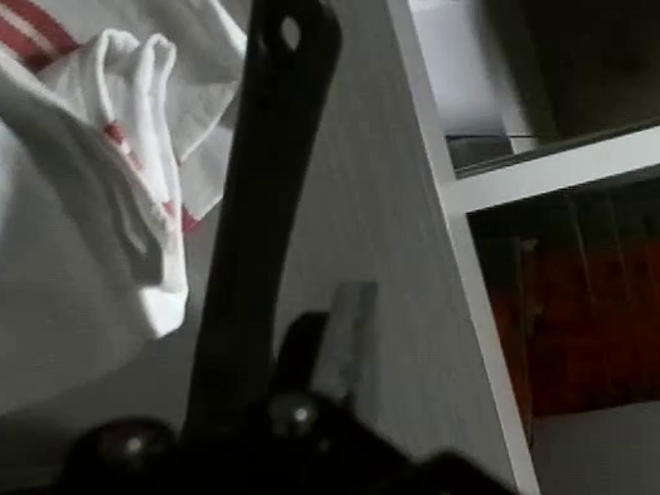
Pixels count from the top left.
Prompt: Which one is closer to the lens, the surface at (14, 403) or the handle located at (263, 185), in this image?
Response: handle located at (263, 185)

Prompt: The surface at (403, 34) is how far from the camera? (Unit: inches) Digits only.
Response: 14.7

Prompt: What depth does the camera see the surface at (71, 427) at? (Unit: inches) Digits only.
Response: 17.0

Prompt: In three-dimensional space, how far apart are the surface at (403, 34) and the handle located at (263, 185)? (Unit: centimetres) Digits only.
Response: 11.3

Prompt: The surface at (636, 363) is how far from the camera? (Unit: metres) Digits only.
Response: 0.511

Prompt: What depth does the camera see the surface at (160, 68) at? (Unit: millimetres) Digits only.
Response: 386

